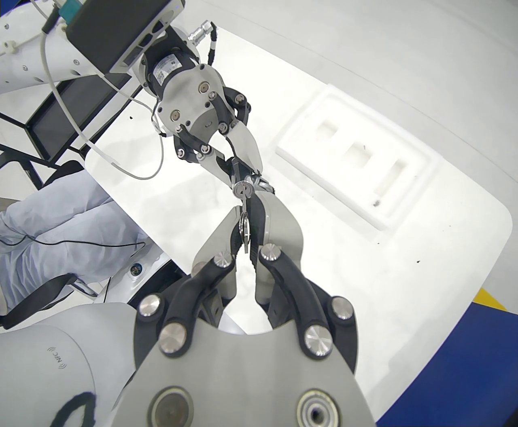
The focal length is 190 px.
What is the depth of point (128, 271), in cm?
72.4
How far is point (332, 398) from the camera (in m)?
0.046
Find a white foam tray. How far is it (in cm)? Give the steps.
Location: (376, 168)
Edges: (301, 112), (417, 198)
Apparent span = sqrt((417 - 301)^2 + (198 - 112)^2) = 144 px
Real span: about 32.6 cm
Distance from the camera = focal length * real span / apparent span = 190 * 32.6 / 144 = 43.0 cm
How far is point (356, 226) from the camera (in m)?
0.436
